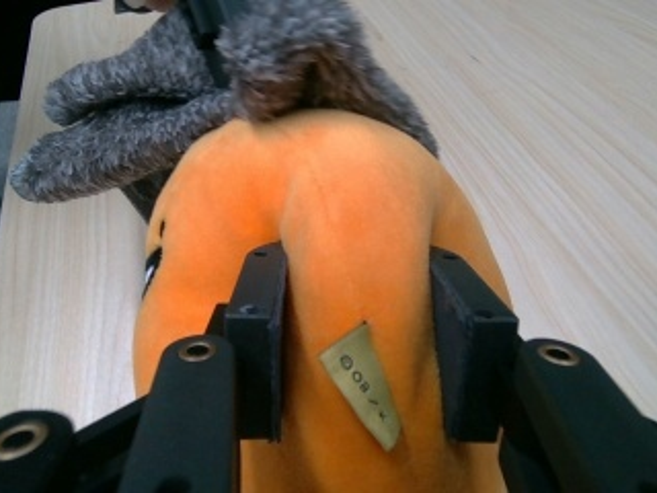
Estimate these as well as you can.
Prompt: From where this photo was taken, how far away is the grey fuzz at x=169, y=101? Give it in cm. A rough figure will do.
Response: 14 cm

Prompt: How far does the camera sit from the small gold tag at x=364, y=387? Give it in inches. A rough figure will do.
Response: 3 in

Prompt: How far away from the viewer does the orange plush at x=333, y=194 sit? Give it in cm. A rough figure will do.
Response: 9 cm

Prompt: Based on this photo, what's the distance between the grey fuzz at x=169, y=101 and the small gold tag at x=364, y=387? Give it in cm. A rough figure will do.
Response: 11 cm

